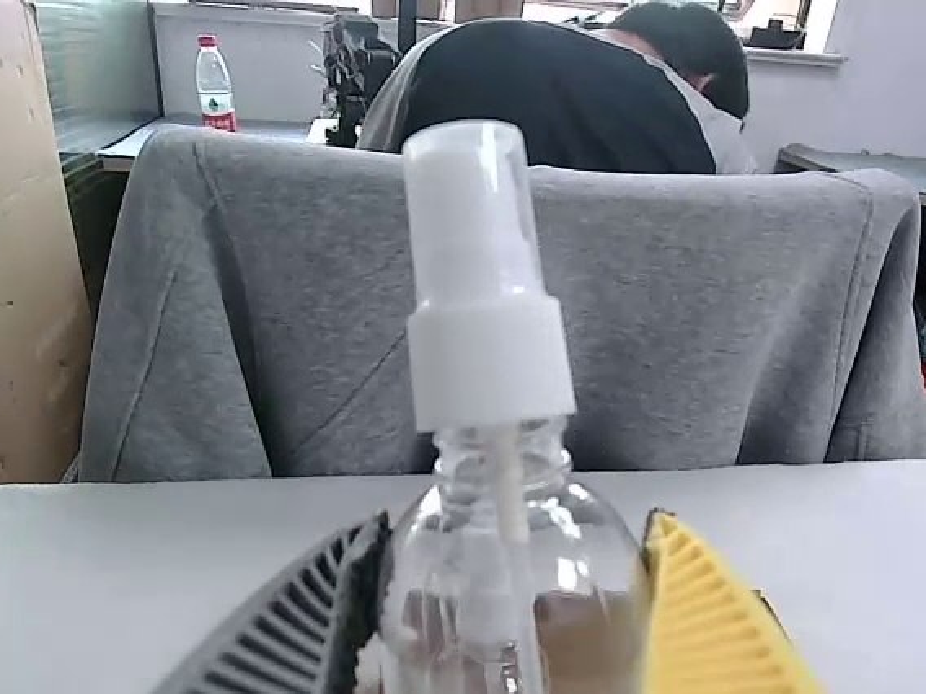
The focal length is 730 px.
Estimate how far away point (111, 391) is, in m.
0.452
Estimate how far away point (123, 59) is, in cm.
155.4
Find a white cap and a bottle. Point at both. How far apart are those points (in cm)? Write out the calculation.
White cap: pixel (486, 326), depth ≈ 10.0 cm
Bottle: pixel (514, 590), depth ≈ 10.4 cm
Gap in the image plane ≈ 3.7 cm
Depth gap = 10.4 − 10.0 = 0.4 cm
Straight-line distance = √(gap in the image plane² + depth gap²) = √(3.7² + 0.4²) = 3.7 cm
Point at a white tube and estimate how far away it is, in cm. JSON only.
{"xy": [507, 471], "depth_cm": 10.5}
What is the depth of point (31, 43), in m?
1.010
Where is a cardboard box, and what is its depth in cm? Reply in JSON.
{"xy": [18, 308], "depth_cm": 99.2}
